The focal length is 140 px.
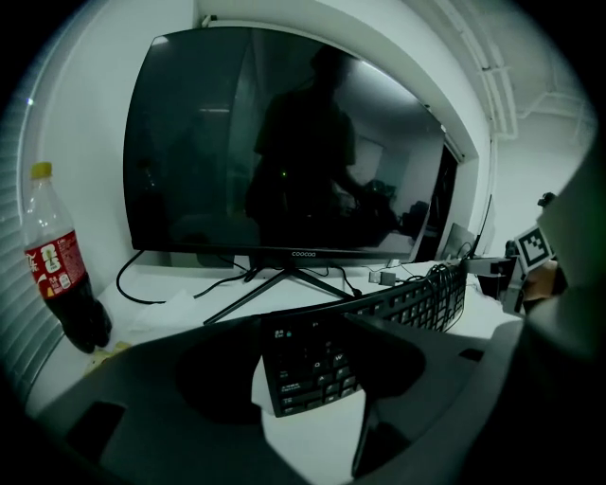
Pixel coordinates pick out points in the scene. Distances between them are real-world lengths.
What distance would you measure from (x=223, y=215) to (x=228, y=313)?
0.164 m

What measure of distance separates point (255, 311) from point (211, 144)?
0.268m

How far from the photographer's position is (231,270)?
0.330 m

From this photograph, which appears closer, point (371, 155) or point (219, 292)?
point (371, 155)

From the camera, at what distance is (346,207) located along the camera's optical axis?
229mm

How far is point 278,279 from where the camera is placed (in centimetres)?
31.4

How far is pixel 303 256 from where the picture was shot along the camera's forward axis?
0.815 ft

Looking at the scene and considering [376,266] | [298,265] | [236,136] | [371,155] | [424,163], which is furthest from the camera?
[376,266]

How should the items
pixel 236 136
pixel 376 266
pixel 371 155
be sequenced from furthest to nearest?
pixel 376 266 > pixel 371 155 > pixel 236 136

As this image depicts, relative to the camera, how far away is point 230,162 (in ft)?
0.528

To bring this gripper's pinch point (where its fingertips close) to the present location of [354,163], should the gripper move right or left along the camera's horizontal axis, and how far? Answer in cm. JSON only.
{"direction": "right", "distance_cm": 7.4}

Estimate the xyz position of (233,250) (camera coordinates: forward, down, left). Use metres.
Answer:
(0.214, 0.012, 0.108)

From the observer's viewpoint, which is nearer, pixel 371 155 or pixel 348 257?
pixel 371 155

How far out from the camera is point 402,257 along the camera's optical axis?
0.329 m

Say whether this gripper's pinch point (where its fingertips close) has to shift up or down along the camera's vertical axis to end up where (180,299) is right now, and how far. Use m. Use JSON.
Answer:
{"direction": "down", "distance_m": 0.051}

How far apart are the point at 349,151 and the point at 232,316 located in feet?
1.074

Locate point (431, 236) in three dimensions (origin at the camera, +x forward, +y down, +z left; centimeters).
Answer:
(107.6, -6.2, -121.9)

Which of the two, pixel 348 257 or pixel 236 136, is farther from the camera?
pixel 348 257

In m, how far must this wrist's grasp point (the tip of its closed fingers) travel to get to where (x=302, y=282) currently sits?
0.237

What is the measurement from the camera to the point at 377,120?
0.173 meters

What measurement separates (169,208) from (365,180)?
30.8cm

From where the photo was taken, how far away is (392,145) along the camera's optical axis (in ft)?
0.643

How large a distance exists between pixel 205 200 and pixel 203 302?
187mm

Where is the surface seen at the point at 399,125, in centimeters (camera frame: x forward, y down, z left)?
(18.2, -20.9, -17.3)

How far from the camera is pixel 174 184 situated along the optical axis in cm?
15.0

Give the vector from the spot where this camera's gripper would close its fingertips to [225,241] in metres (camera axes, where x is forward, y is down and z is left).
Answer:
(0.094, -0.056, 0.124)

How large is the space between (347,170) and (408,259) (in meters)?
0.308
